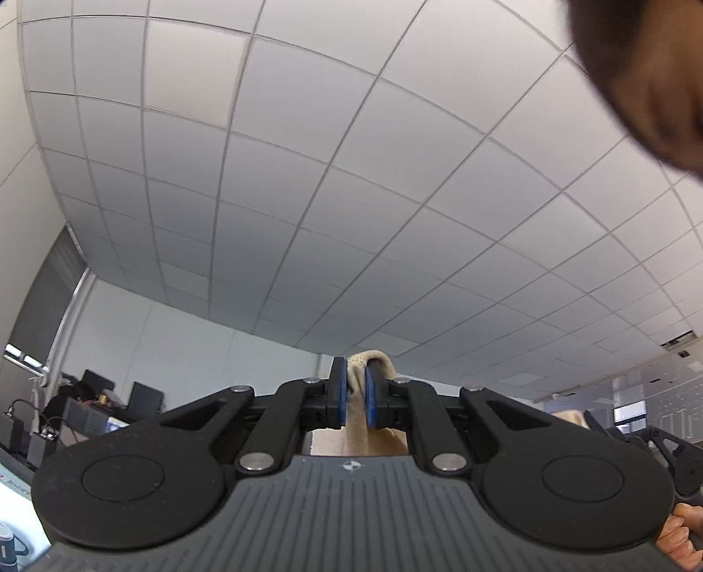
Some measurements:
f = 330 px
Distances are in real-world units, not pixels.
Please give distance of the point at (x=369, y=553) from the point at (x=309, y=419). Answer in a sentence.
Going straight from the point at (x=369, y=553) to the point at (x=309, y=419) covers 5.9cm.

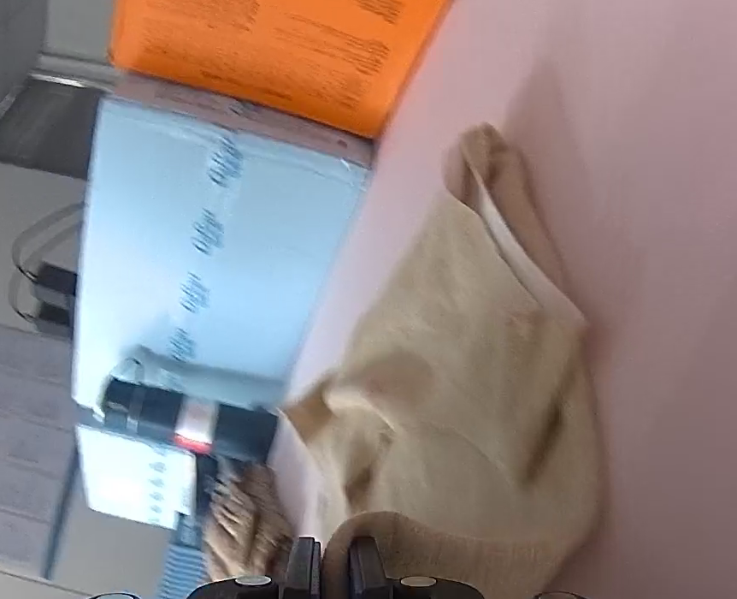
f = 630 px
Please give distance of the point at (x=14, y=471) from the point at (x=647, y=537). Answer in a sentence.
Going straight from the point at (x=14, y=471) to the point at (x=647, y=537) covers 298.5cm.

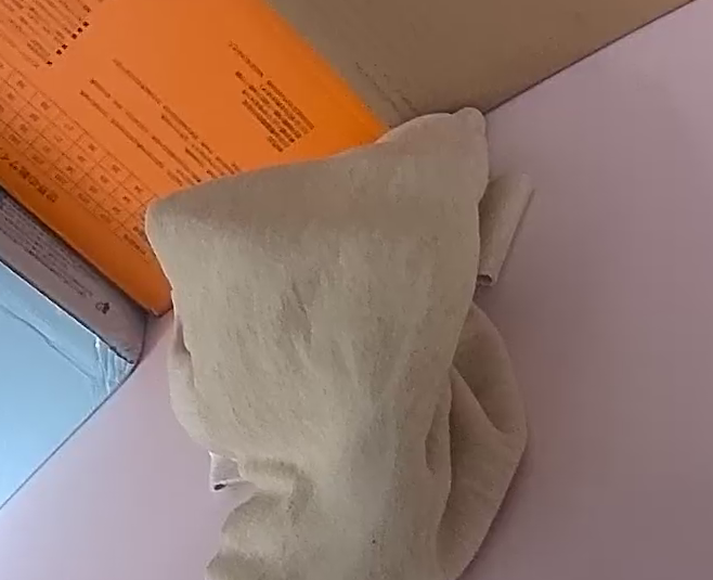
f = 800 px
Please give distance of the point at (x=427, y=116) from the point at (x=289, y=403). Answer in a sentence.
Going straight from the point at (x=427, y=116) to the point at (x=289, y=403) covers 17.2cm.

